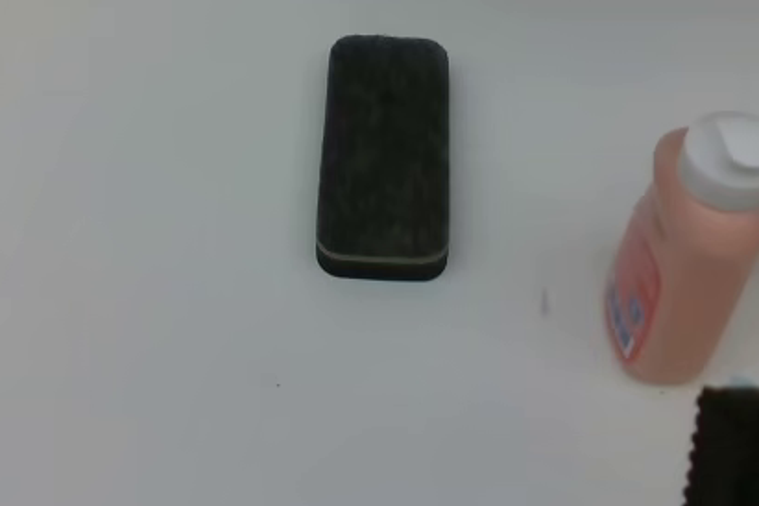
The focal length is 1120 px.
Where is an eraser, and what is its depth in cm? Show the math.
Location: (386, 156)
Opposite edges: (322, 157), (449, 157)
Size in the image = 449 - 322 = 127 px
Actual size ≈ 4.3 cm
Distance = focal length × actual size / size in the image = 1120 × 4.3 / 127 = 37.9 cm
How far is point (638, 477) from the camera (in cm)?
32.3
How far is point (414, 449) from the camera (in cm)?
33.0
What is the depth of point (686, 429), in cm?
33.1
